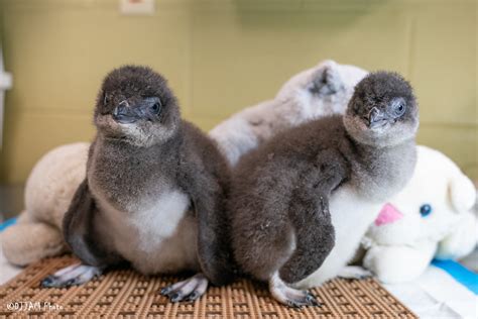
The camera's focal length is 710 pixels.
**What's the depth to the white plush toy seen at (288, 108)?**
The distance from the camera to the white plush toy seen at (288, 108) comes out to 81.6 centimeters.

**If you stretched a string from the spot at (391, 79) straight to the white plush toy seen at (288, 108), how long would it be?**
Going straight from the spot at (391, 79) to the white plush toy seen at (288, 108) covers 18.7 centimeters.

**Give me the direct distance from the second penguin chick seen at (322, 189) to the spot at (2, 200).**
The second penguin chick seen at (322, 189) and the spot at (2, 200) are 57.9 centimeters apart.

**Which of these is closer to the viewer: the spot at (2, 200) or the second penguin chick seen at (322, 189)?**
Of the spot at (2, 200) and the second penguin chick seen at (322, 189), the camera is closer to the second penguin chick seen at (322, 189).

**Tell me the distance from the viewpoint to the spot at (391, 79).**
In camera coordinates, the spot at (391, 79) has a depth of 64.9 centimeters.

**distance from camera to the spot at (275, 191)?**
The spot at (275, 191) sits 68.1 centimeters from the camera.

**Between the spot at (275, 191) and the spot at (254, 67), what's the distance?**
The distance of the spot at (275, 191) from the spot at (254, 67) is about 34.5 centimeters.

